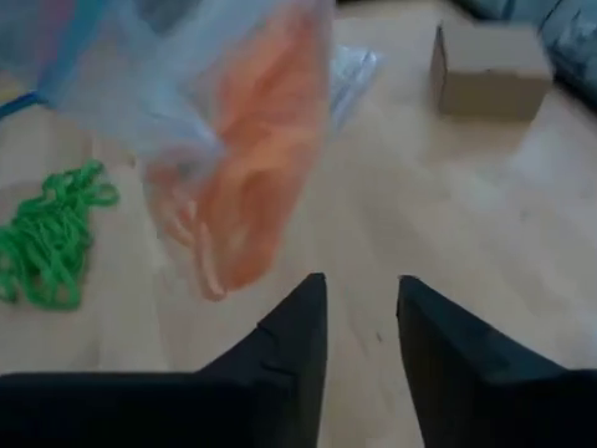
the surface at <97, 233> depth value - 354 mm
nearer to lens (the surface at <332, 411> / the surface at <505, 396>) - the surface at <505, 396>
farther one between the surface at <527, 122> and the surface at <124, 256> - the surface at <527, 122>
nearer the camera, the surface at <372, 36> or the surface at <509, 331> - the surface at <509, 331>
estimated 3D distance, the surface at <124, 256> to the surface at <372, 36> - 424 mm
